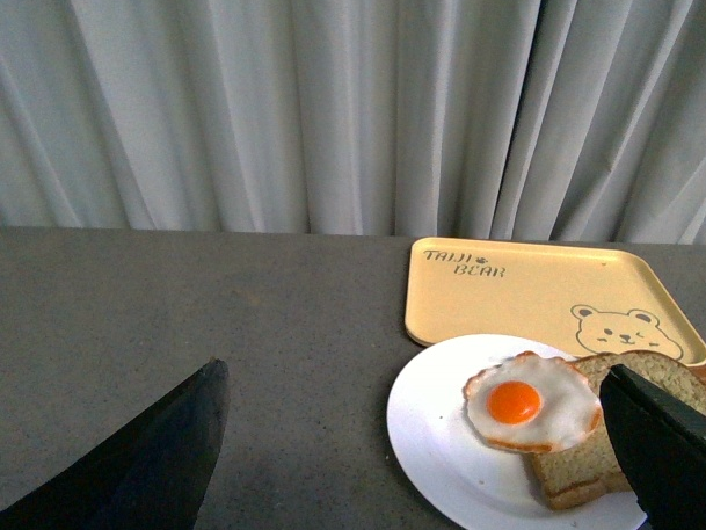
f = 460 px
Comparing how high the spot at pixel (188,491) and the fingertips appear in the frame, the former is lower.
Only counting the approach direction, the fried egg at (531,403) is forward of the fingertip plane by 7 in.
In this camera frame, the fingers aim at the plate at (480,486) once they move down.
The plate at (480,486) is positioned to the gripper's right.
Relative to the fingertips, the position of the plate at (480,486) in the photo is lower.
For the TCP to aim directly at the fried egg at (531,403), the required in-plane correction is 5 in right and 8 in down.
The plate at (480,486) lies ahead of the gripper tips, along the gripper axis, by 5 in.
